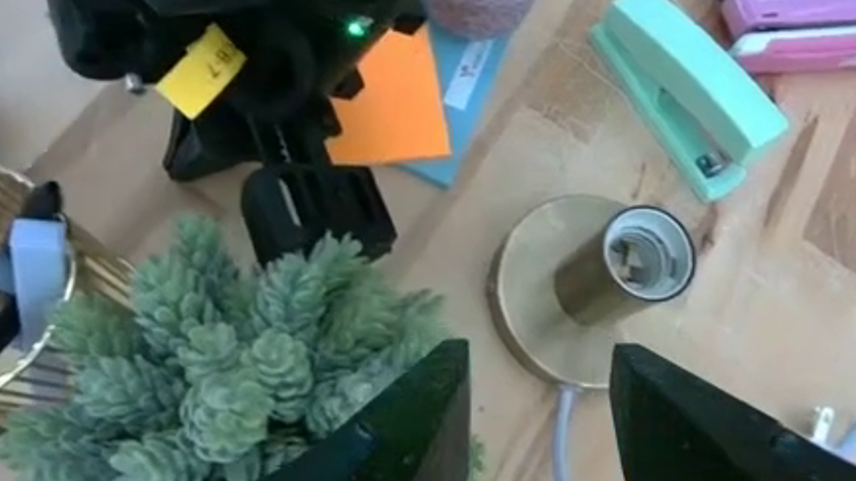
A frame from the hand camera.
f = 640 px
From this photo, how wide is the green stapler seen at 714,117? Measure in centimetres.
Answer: 5.4
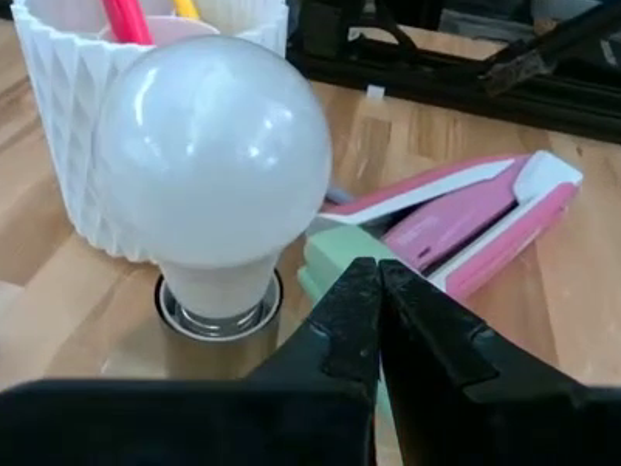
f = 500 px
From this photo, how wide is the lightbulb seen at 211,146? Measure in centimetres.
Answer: 5.4
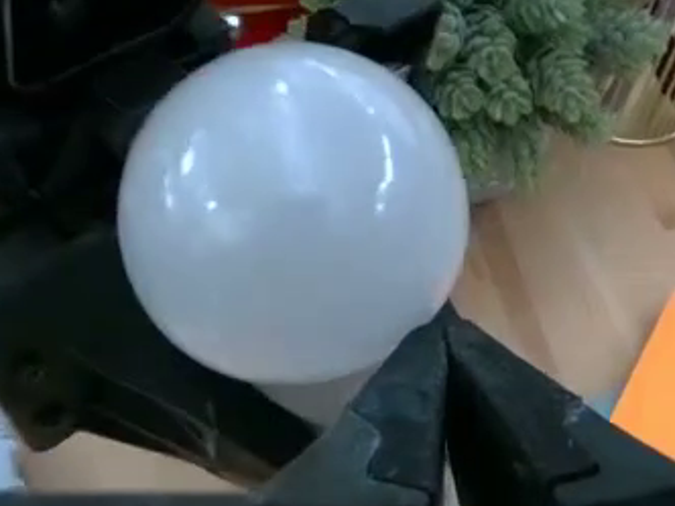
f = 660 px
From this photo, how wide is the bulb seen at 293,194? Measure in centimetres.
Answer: 5.8
